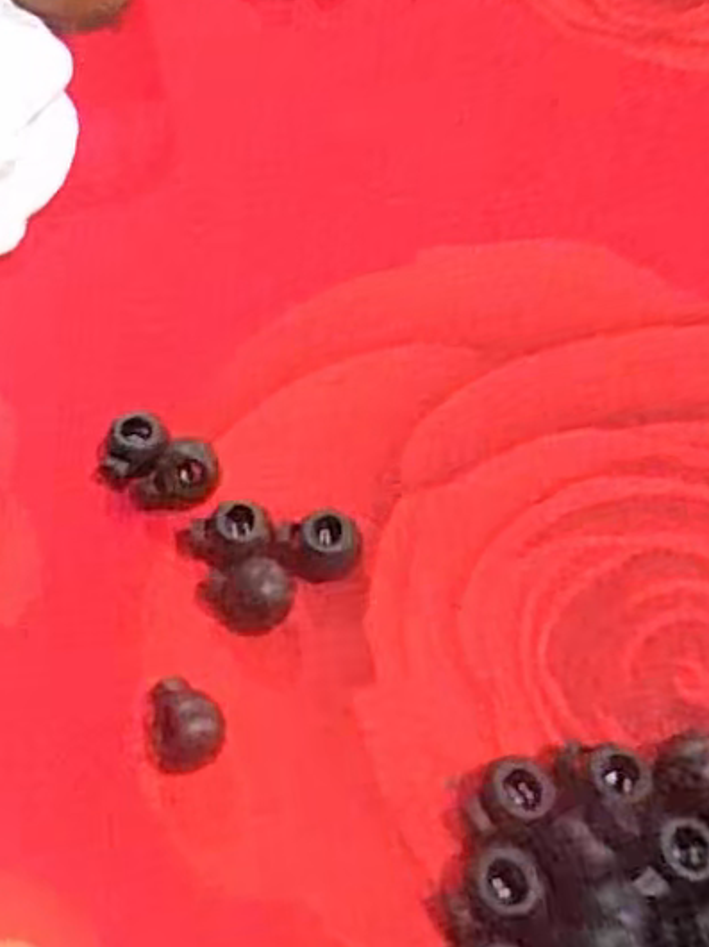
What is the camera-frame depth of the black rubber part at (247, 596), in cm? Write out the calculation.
Edges: (200, 594), (294, 594)
Physical size parallel to the image plane ≈ 2.1 cm
Size in pixels = 294 - 200 = 94 px
Focal length ≈ 1150 px
Depth = focal length * physical size / size in pixels = 1150 * 2.1 / 94 = 25.7 cm
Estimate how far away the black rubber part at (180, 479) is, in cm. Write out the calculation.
Edges: (131, 491), (215, 491)
Physical size parallel to the image plane ≈ 2.1 cm
Size in pixels = 215 - 131 = 84 px
Depth = focal length * physical size / size in pixels = 1150 * 2.1 / 84 = 28.8 cm
